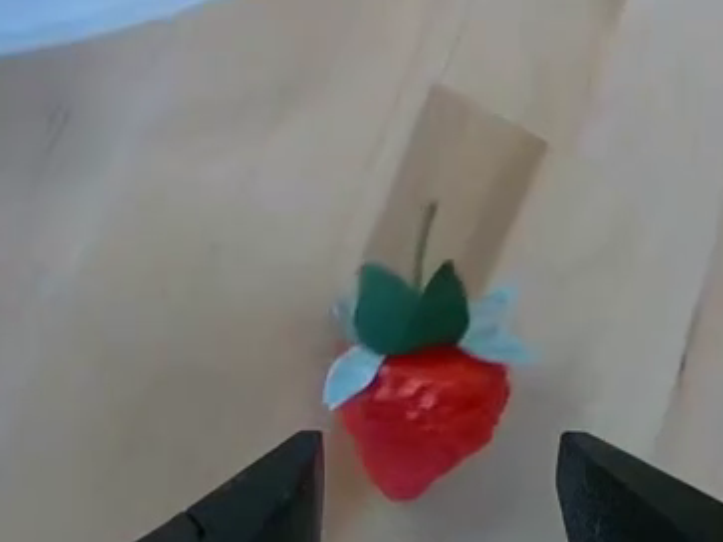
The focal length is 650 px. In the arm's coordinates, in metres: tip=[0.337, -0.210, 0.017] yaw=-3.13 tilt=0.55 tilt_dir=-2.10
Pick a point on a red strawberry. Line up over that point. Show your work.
Red strawberry: at (427, 411)
Spot straight below the gripper: (433, 462)
Gap right in the image ≈ -0.003 m
Gap up in the image ≈ 0.010 m
Image right, in the arm's axes = (cos(yaw), sin(yaw)) = (cos(-3.13), sin(-3.13)) = (-1.000, -0.012)
Image up, in the arm's axes = (-sin(yaw), cos(yaw)) = (0.012, -1.000)
Move = gap right * image right + gap up * image up = -0.003 * (-1.000, -0.012) + 0.010 * (0.012, -1.000) = (0.003, -0.010) m
Goal = tip + move = (0.337, -0.210) + (0.003, -0.010) = (0.340, -0.220) m
Distance to move = sqrt(0.003^2 + (-0.010)^2) = 0.010 m
Already lined up (within 0.02 m)? 0.010 < 0.02, so yes
